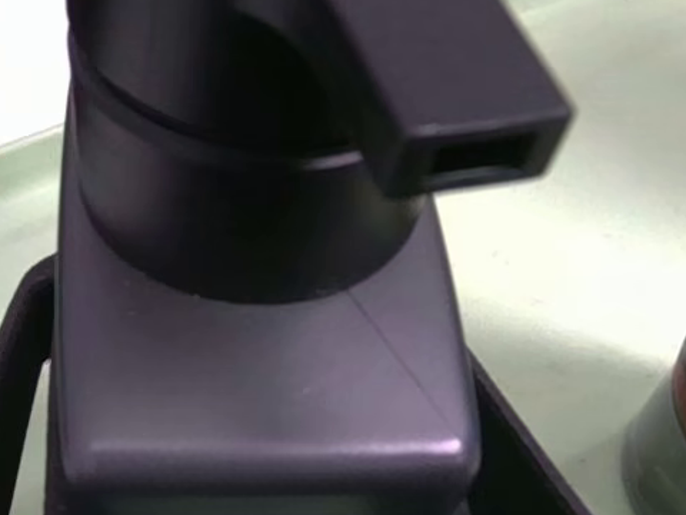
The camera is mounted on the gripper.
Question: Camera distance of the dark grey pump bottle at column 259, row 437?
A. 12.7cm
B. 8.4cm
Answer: B.

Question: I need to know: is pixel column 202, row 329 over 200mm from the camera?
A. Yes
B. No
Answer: B.

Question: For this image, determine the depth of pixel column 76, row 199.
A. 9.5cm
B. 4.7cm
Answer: A.

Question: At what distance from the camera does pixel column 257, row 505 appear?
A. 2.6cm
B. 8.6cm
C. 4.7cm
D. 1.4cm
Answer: B.

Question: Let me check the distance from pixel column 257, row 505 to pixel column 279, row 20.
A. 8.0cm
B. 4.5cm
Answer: B.

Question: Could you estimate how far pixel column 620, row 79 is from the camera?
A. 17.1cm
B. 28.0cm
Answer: B.

